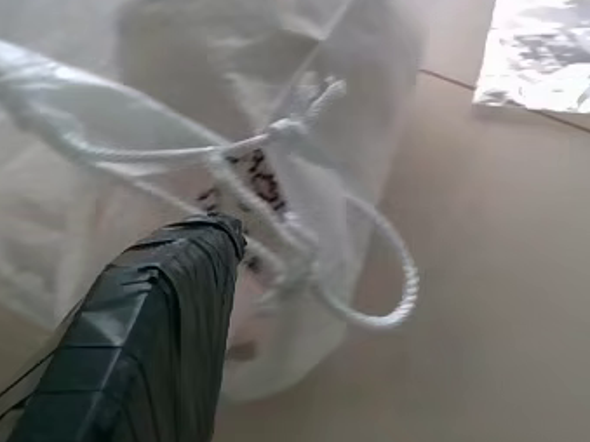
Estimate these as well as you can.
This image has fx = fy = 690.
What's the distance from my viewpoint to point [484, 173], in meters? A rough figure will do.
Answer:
0.25 meters
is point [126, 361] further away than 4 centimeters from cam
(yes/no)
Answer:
yes
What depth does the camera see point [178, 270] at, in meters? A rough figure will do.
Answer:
0.08 meters
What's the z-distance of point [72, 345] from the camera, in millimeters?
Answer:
65 millimeters
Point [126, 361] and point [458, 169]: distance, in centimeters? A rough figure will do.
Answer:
21 centimeters
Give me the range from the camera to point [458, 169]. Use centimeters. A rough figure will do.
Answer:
25 centimeters
